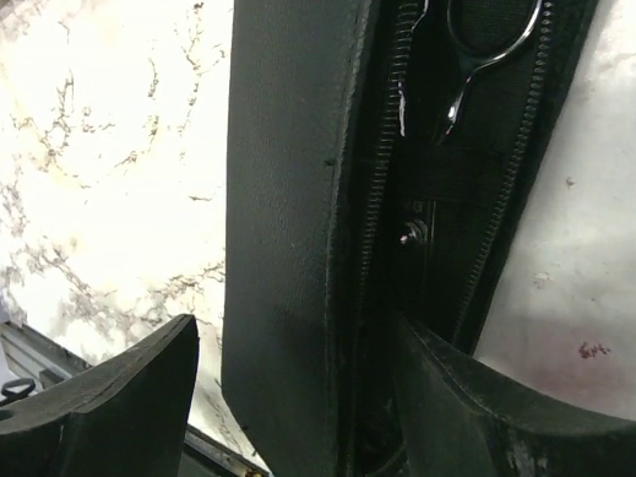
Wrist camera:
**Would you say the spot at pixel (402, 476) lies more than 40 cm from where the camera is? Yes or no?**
no

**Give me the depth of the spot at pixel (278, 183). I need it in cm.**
approx. 14.3 cm

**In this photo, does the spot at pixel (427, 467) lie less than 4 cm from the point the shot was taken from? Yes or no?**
no

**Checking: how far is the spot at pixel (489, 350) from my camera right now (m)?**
approx. 0.145 m

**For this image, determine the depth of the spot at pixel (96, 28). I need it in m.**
approx. 0.268 m

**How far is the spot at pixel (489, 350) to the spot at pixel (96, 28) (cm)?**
approx. 26.1 cm

